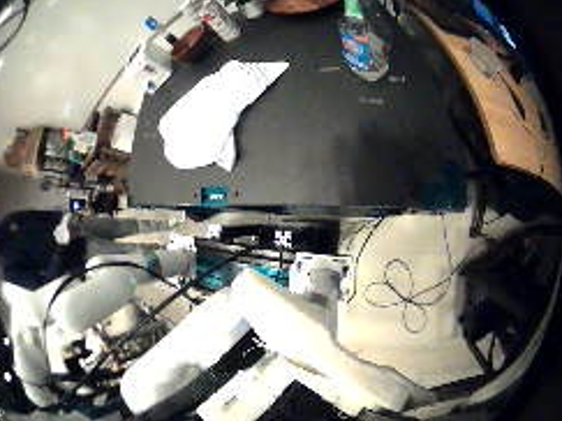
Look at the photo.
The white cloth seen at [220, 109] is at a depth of 38.6 cm.
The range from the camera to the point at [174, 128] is 41.3 cm.
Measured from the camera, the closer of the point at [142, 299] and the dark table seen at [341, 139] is the dark table seen at [341, 139].
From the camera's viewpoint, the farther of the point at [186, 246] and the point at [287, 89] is the point at [186, 246].
